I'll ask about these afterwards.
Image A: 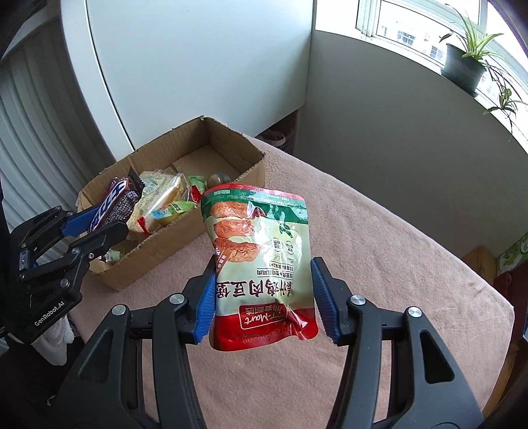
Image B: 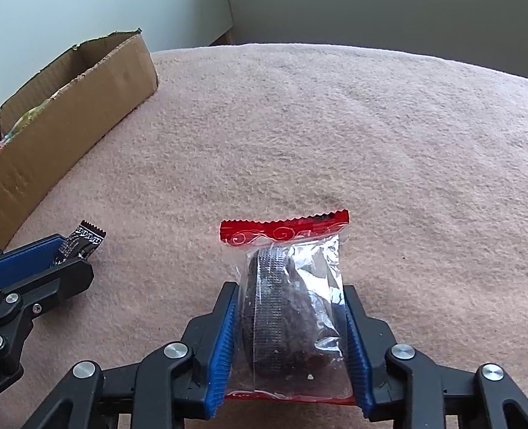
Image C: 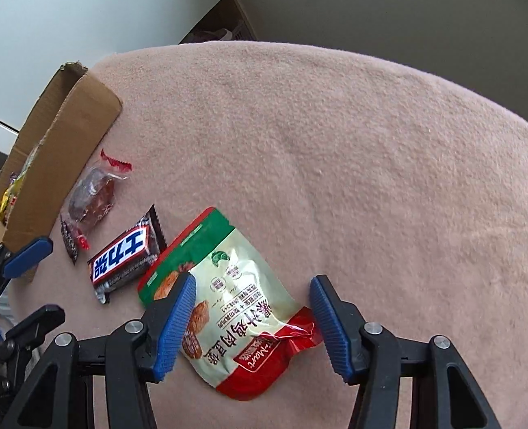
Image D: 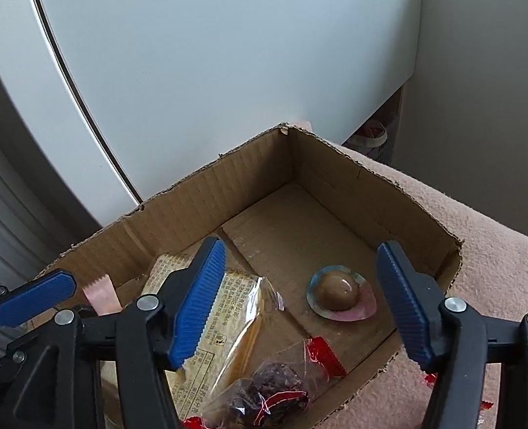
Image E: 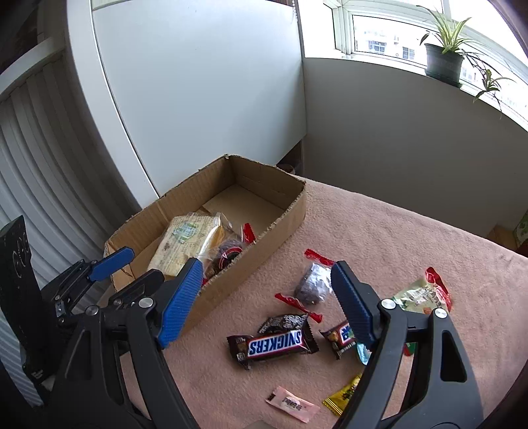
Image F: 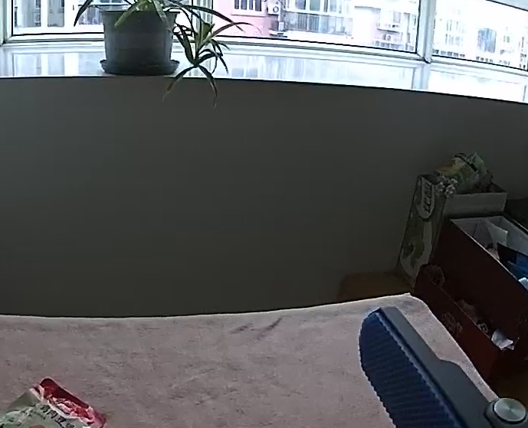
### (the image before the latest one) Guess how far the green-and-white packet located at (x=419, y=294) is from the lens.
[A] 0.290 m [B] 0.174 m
B

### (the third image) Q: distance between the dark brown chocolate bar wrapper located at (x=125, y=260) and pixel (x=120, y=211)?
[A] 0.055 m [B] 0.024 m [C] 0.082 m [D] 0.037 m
A

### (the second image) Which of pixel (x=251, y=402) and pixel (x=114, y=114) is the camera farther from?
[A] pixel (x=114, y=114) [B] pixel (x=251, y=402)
A

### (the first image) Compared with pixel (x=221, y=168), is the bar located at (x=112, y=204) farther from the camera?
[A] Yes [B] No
B

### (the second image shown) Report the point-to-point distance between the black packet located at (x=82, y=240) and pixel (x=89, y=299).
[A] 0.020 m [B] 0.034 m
B

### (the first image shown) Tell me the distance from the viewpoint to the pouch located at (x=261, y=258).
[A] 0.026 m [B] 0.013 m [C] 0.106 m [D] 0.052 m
C

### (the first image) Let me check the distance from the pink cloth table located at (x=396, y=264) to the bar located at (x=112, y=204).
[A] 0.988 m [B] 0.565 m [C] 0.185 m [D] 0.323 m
D

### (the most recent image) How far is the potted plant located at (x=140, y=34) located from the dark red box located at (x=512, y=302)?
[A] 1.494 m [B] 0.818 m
B

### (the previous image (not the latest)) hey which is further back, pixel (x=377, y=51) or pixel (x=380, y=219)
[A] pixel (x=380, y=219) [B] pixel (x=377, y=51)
B

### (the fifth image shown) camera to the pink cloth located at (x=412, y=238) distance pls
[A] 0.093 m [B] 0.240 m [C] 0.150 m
B

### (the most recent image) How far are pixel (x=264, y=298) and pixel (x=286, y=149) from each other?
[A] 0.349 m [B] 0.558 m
A

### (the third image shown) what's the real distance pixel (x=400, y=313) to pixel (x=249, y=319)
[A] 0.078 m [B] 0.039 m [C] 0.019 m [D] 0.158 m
A

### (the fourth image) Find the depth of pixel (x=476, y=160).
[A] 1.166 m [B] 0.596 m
B

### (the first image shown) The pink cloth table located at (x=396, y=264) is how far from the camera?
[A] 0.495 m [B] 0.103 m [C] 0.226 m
C

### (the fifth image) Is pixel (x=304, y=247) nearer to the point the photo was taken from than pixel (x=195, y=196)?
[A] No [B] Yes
B

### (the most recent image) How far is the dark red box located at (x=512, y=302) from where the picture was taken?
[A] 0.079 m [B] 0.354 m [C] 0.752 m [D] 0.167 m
C

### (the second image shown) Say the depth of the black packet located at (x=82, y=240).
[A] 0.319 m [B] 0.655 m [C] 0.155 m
C

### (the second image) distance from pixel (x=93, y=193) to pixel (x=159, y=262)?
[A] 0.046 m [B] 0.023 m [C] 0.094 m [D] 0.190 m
C

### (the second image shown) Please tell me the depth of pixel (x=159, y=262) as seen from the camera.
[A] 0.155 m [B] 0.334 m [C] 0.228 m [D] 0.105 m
A

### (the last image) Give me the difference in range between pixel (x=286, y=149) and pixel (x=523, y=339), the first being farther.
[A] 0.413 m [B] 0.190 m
B

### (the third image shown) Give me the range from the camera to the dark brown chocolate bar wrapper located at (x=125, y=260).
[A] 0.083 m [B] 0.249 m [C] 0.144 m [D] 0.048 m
C

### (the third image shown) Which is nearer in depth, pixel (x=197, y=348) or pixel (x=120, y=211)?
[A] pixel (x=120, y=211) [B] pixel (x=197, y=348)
B

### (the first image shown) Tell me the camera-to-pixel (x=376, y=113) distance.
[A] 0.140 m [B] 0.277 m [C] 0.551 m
C

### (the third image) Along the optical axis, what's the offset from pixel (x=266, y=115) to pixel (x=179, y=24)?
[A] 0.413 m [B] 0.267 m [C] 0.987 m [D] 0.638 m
B

